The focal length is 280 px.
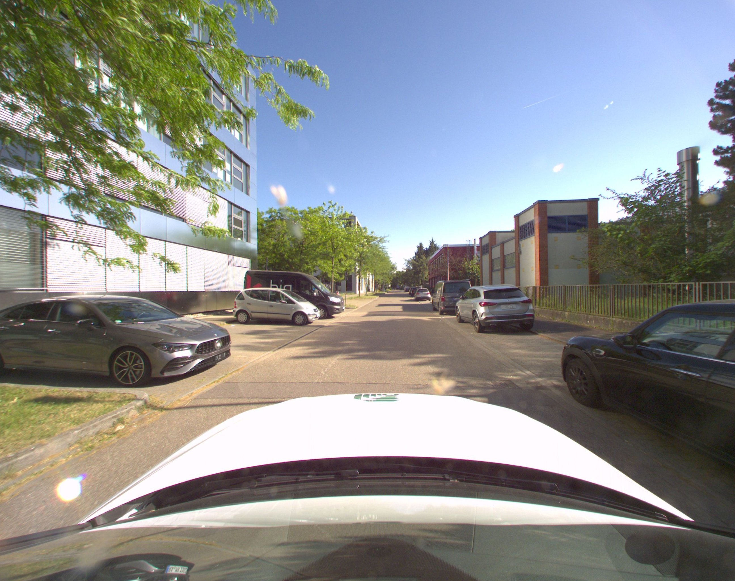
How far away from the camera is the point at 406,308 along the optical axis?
1965 cm

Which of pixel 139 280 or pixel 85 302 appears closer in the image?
pixel 85 302

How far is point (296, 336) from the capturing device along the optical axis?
360 inches

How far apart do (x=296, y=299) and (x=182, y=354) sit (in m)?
7.61

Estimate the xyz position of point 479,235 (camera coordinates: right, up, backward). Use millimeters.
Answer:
(10340, 5122, -26568)

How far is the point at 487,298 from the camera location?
9.12 m

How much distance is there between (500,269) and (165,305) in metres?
22.1

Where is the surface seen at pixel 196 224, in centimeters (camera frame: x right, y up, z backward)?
(-371, 133, -579)

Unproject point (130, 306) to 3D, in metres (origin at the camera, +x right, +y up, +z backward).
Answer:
(-5.39, -0.40, -6.14)

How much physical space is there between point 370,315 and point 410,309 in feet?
15.8

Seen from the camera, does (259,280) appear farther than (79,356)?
Yes

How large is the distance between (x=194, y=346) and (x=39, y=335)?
8.20 feet

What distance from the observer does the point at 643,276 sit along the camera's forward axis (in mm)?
12397

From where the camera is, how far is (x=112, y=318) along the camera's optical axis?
228 inches

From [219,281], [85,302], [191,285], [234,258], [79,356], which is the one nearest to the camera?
[79,356]

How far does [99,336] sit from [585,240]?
67.1 feet

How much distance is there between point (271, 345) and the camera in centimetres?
760

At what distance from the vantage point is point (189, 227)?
5.65 metres

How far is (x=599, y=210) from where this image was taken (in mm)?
15559

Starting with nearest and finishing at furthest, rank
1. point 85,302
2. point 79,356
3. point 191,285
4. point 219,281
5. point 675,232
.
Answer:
point 79,356, point 85,302, point 675,232, point 191,285, point 219,281

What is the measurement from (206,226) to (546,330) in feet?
33.0

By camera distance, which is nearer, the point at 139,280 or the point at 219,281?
the point at 139,280

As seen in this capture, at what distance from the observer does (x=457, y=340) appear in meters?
8.02
